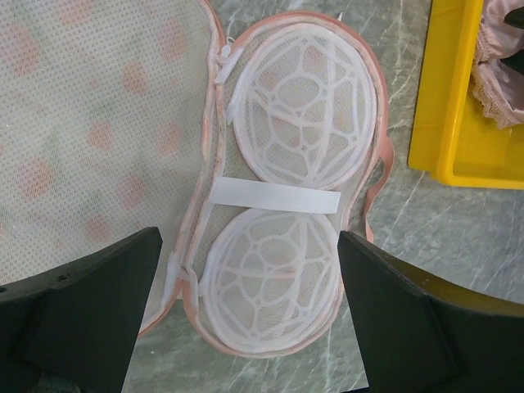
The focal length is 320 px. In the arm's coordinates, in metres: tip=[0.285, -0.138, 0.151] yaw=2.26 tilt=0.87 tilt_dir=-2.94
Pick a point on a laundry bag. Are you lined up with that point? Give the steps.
Laundry bag: at (142, 119)
Where the gripper would land if lowered vertically: (175, 197)
Gap right in the image ≈ -0.024 m
Gap up in the image ≈ 0.064 m
Image right, in the arm's axes = (cos(yaw), sin(yaw)) = (cos(2.26), sin(2.26)) = (-0.636, 0.772)
Image up, in the arm's axes = (-sin(yaw), cos(yaw)) = (-0.772, -0.636)
Move = gap right · image right + gap up · image up = -0.024 · (-0.636, 0.772) + 0.064 · (-0.772, -0.636) = (-0.034, -0.059) m
New position = tip + move = (0.285, -0.138) + (-0.034, -0.059) = (0.251, -0.197) m
Distance to move = √((-0.034)² + (-0.059)²) = 0.068 m
Lined up (within 0.02 m)? 0.068 ≥ 0.02, so no
